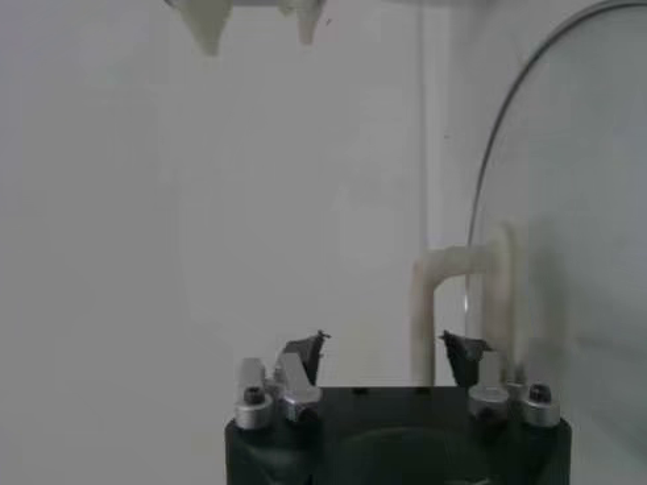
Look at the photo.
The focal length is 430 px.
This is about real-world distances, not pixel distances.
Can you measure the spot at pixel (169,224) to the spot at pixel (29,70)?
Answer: 23.8 cm
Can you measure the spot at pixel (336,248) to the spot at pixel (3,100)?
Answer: 42.1 cm
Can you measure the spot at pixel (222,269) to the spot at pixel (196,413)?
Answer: 16.9 cm
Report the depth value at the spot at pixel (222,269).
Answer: 53.1 cm
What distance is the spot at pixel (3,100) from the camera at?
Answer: 53.0 cm
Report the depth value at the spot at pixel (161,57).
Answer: 53.8 cm
